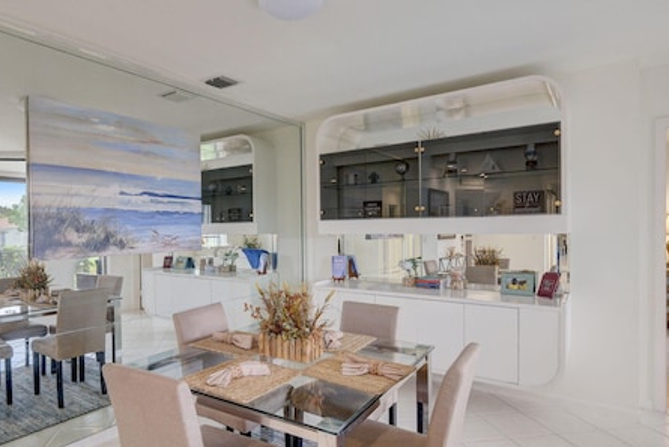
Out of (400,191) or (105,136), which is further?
(400,191)

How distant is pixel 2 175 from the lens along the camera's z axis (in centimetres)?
237

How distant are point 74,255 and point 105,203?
1.34ft

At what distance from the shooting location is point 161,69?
2.98 metres

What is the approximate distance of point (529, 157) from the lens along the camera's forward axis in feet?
11.4

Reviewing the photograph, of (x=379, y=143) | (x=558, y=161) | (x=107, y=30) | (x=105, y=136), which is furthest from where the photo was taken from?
(x=379, y=143)

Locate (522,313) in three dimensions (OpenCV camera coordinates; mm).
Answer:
(1310, 650, 3206)

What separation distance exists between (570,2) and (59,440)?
387cm

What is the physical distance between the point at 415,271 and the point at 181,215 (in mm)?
2219

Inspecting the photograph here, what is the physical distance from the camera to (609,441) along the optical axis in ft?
9.58

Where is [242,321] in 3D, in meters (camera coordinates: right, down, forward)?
(-0.91, 0.96, 4.05)

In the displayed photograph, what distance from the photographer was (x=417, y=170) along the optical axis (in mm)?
3844

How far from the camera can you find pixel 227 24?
94.4 inches

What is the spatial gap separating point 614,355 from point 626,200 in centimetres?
113

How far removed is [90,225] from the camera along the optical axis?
8.93 feet

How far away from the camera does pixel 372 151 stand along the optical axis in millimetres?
4088

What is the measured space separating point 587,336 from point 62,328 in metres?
3.80

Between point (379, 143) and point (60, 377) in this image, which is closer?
point (60, 377)

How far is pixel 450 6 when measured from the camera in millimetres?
2366

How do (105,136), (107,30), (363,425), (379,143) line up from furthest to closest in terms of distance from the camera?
(379,143)
(105,136)
(107,30)
(363,425)

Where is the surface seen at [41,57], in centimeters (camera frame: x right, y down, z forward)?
(-179, -101, 244)

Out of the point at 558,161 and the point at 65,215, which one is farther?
the point at 558,161

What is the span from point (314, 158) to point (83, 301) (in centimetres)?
273
